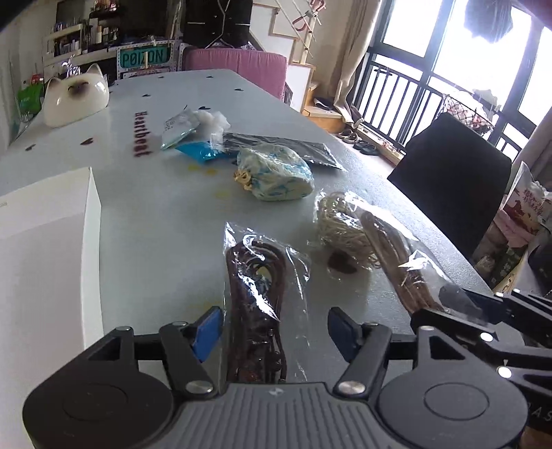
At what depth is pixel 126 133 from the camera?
353 mm

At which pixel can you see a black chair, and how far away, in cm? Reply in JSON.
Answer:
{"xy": [455, 180], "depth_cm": 82.3}

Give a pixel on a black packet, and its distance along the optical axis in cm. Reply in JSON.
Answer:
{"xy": [313, 153], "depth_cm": 37.5}

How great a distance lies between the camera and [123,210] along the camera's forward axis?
0.764ft

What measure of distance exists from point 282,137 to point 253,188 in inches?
7.79

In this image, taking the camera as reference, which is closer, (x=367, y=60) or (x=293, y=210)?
(x=293, y=210)

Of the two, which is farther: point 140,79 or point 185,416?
point 140,79

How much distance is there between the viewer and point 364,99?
7.670 feet

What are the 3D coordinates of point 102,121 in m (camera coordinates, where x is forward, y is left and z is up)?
(0.385, 0.347, 0.260)

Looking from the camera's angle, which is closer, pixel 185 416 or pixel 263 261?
pixel 185 416

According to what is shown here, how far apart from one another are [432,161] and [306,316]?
104.5 cm

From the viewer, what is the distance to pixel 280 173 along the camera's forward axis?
0.255m

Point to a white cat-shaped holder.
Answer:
(74, 97)

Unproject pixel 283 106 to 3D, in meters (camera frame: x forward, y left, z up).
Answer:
(0.545, -0.021, 0.342)

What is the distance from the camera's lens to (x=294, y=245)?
0.785 feet

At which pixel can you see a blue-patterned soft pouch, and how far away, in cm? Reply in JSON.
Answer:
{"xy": [276, 173], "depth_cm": 25.3}

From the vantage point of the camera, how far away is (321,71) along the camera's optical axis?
88.31 inches

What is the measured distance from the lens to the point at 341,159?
39.3 centimetres

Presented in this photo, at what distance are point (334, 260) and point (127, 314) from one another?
18.3 centimetres

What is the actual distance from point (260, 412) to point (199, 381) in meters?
0.020

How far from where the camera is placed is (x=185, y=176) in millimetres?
286
